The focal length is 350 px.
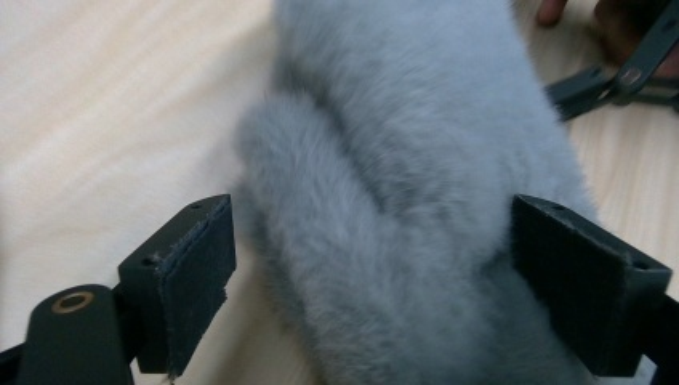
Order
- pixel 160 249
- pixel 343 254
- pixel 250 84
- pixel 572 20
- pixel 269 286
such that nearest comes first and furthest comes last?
pixel 160 249 → pixel 343 254 → pixel 269 286 → pixel 250 84 → pixel 572 20

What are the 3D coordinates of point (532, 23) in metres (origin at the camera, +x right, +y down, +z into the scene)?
(0.122, -0.107, 0.218)

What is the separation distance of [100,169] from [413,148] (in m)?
0.114

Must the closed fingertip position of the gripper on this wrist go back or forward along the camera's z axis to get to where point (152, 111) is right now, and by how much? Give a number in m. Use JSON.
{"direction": "forward", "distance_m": 0.028}

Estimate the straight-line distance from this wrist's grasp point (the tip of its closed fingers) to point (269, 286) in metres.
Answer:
0.045

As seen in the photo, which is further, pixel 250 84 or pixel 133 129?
pixel 250 84

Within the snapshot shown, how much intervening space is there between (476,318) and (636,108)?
0.208 meters

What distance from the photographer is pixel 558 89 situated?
6.06 inches

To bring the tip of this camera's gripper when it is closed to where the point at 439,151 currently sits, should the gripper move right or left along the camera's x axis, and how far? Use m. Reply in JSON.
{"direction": "right", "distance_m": 0.017}

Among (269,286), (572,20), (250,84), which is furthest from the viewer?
(572,20)

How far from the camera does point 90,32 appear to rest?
0.487 ft

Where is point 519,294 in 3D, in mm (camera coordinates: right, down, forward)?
(46, 26, 88)

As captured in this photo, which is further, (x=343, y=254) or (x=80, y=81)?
(x=80, y=81)

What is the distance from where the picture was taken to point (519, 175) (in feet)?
0.320

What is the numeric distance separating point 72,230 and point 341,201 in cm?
9.5

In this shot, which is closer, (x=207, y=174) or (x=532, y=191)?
(x=532, y=191)

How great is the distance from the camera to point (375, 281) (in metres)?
0.089

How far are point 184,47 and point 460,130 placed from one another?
0.425 ft

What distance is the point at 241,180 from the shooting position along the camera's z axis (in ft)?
0.453

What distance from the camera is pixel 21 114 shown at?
0.128 m

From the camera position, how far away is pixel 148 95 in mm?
143

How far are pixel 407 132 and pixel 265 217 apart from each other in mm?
55

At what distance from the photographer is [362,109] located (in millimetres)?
99

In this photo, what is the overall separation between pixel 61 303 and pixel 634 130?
268 millimetres

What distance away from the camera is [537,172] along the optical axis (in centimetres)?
9.9

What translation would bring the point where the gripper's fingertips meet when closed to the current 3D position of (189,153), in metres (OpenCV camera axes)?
(-0.069, -0.023, 0.024)

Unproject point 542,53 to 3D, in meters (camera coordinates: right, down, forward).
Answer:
(0.122, -0.084, 0.208)
